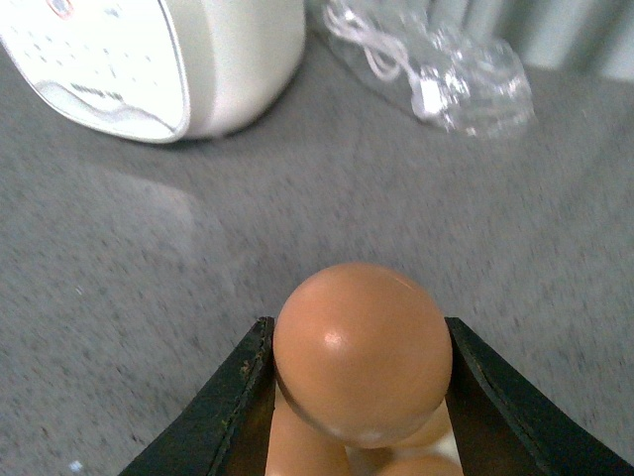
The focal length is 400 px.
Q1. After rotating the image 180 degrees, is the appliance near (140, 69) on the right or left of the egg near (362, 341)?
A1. Right.

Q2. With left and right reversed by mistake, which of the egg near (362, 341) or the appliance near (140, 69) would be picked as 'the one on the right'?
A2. The appliance.

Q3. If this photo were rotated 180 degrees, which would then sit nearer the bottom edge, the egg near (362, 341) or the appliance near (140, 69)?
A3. The appliance.

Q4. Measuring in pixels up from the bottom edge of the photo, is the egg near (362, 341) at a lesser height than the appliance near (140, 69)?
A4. Yes.

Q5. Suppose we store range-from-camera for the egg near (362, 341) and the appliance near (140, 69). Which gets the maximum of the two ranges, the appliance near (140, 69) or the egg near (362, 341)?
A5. The appliance.

